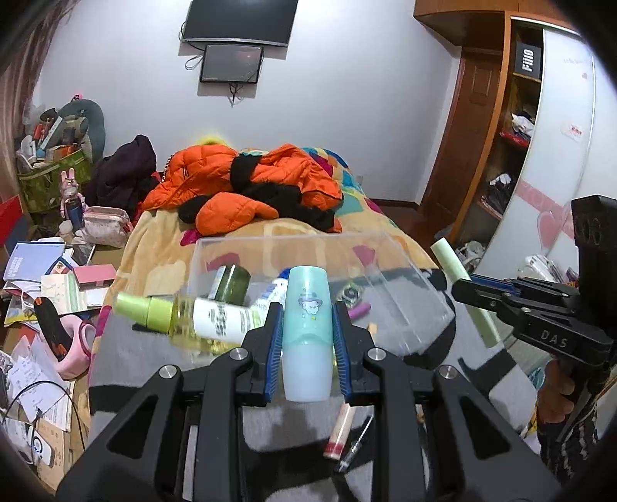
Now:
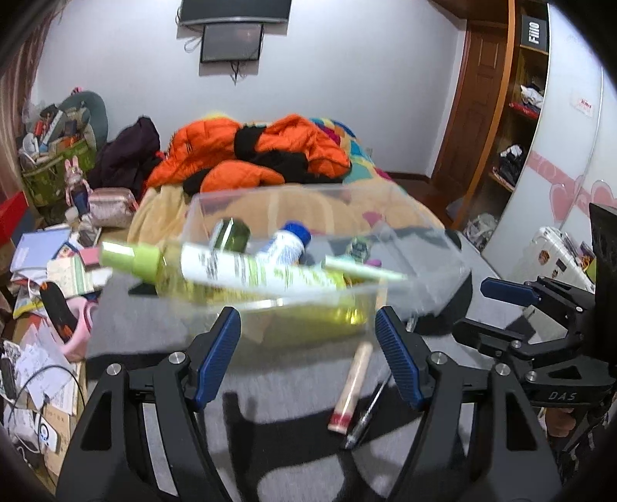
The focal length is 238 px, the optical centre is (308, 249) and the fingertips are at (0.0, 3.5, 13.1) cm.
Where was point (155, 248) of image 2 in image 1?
[169, 301]
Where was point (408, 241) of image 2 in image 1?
[397, 283]
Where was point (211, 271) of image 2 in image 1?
[220, 327]
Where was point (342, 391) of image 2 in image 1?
[335, 423]
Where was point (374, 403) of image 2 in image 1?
[363, 434]
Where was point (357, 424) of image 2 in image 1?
[349, 452]
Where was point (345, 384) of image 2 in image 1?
[338, 418]
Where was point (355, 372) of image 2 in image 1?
[347, 407]
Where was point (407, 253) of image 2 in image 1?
[395, 295]
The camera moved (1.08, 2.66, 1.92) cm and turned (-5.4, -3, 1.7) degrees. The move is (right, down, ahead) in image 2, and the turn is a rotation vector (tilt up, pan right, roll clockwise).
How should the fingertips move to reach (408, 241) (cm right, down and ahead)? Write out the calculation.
In image 1: (397, 283)
Lens distortion: too large to triangulate
Depth by eye ≈ 28.1 cm
Right of the camera ≈ 12.6 cm
Down from the camera ≈ -1.0 cm
Offset = (right, down, depth) − fingertips = (12.6, -1.0, 28.1) − (0.0, 3.5, 13.1) = (12.6, -4.5, 15.0) cm
Between the fingers? no
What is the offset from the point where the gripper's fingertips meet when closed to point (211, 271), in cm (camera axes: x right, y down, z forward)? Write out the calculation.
In image 1: (220, 327)
Lens distortion: too large to triangulate
Depth by eye ≈ 13.9 cm
Right of the camera ≈ -6.1 cm
Down from the camera ≈ 1.4 cm
Offset = (right, down, depth) − fingertips = (-6.1, 1.4, 13.9) − (0.0, 3.5, 13.1) = (-6.1, -2.1, 0.8) cm
Between the fingers? no
